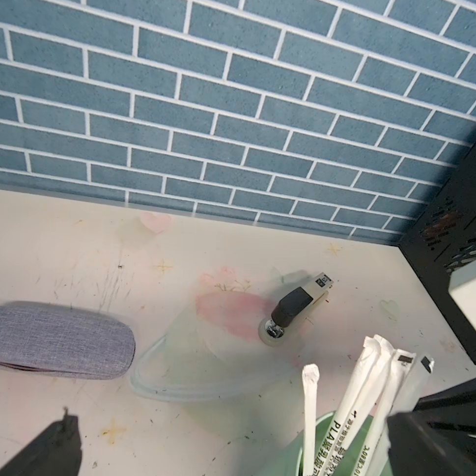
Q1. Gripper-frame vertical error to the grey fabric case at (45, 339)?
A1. Go 152mm down.

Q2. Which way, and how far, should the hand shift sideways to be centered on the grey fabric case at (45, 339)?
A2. Close to 192mm to the left.

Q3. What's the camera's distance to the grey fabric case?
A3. 338mm or so.

